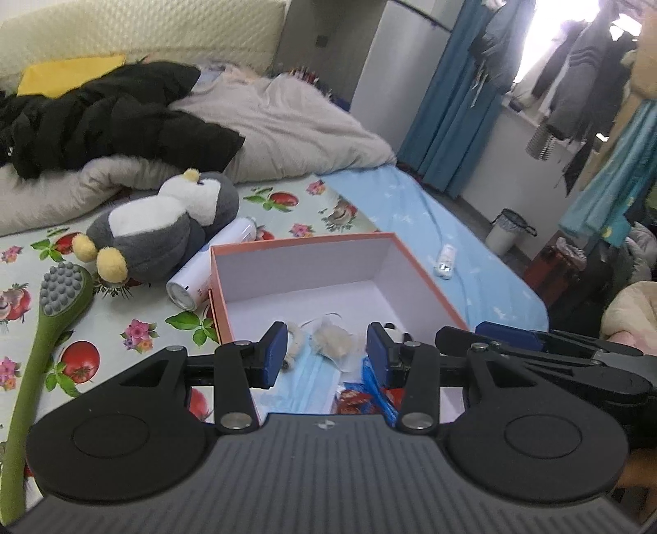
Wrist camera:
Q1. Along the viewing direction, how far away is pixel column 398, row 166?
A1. 8.5 ft

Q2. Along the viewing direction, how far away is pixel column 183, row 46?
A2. 4.3 ft

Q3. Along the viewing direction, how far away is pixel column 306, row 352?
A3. 1.4 ft

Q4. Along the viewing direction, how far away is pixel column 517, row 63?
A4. 3.5 ft

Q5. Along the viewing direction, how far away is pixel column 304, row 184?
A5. 2.6 ft

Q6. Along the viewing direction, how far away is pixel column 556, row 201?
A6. 5.7 ft

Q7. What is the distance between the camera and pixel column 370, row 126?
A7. 7.0 ft

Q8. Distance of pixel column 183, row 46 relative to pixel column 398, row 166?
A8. 6.5 ft

